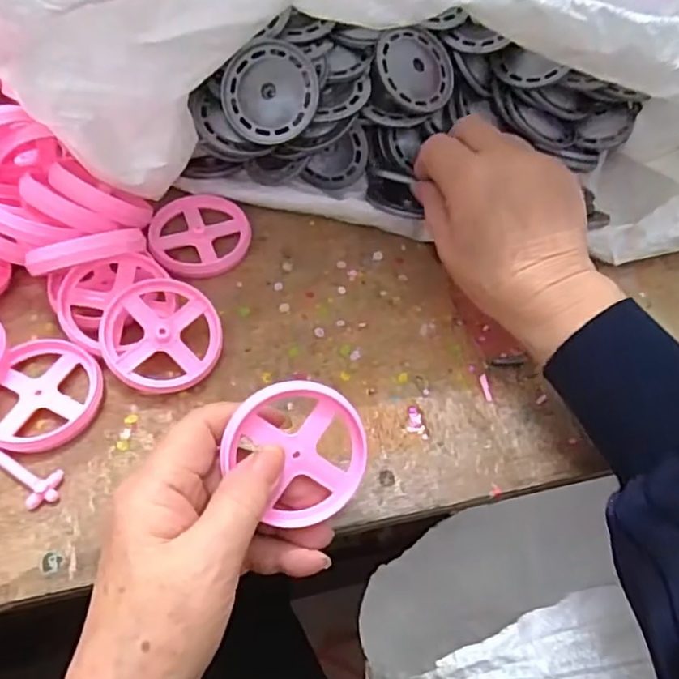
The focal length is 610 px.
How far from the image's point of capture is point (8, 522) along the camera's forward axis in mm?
297

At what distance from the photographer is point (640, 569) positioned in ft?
0.899

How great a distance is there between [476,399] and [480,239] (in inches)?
3.59

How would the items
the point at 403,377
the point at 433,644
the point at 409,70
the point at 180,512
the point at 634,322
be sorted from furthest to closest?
the point at 433,644
the point at 409,70
the point at 403,377
the point at 634,322
the point at 180,512

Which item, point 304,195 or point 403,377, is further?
point 304,195

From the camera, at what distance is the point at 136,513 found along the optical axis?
0.234 m

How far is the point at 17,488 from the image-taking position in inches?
12.06

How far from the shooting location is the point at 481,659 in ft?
1.213

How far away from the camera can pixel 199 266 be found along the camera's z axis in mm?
390

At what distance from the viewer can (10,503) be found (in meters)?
0.303

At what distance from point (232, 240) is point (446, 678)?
30.6 centimetres

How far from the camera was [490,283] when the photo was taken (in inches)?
12.73

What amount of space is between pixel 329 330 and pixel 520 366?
116 mm

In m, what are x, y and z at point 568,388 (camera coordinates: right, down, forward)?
(0.115, 0.025, 0.309)

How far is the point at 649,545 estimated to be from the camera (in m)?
0.266

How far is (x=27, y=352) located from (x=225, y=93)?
7.48 inches

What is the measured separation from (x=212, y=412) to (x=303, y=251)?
0.168 m

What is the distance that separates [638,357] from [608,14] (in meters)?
0.155

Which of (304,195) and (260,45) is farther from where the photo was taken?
(304,195)

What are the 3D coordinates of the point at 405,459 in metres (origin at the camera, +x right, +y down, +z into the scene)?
(0.035, 0.064, 0.328)

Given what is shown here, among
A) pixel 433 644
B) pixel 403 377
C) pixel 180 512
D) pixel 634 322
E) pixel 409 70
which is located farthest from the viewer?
pixel 433 644

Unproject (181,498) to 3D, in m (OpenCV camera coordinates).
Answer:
(-0.062, 0.063, 0.243)
